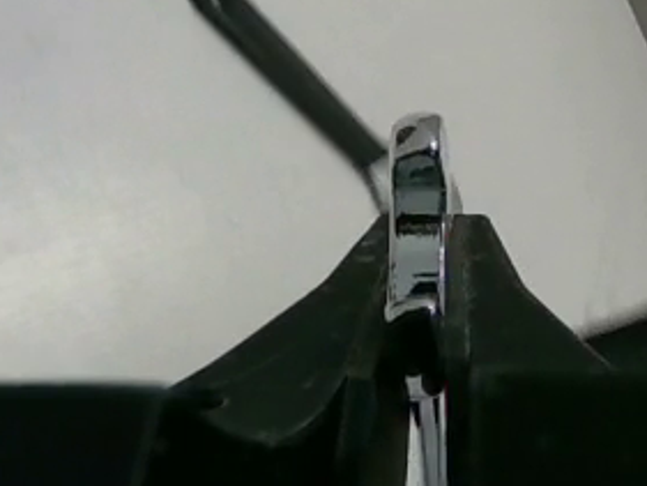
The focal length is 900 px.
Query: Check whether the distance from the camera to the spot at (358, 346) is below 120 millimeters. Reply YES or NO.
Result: YES
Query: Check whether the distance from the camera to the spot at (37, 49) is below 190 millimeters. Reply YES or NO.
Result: NO
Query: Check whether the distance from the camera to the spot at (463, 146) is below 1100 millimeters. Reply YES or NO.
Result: YES
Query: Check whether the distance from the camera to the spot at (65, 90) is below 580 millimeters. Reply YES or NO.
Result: YES
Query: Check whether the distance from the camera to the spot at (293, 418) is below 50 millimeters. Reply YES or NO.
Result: NO
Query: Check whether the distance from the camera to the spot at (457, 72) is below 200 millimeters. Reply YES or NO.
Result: NO
